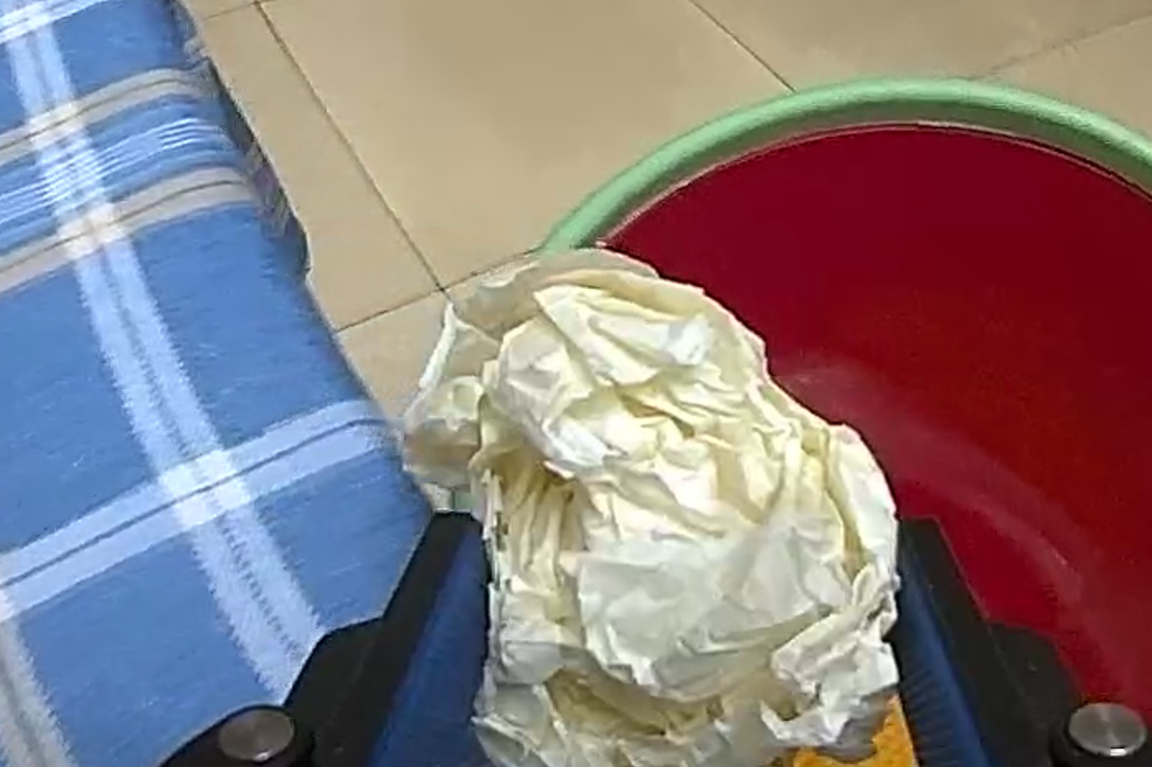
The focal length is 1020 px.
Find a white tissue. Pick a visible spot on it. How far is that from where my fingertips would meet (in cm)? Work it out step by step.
Where the fingertips would meet: at (700, 544), depth: about 13.1 cm
White tissue: at (692, 546), depth: about 9.6 cm
Forward = object depth - fingertip depth = 9.6 - 13.1 = -3.5 cm
Right of the fingertips: about -0.1 cm
Down from the fingertips: about -0.9 cm
Total distance = sqrt(forward^2 + right^2 + down^2) = sqrt((-3.5)^2 + (-0.1)^2 + (-0.9)^2) = 3.6 cm
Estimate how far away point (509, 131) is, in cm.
105.0
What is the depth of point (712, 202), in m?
0.289
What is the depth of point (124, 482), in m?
0.153
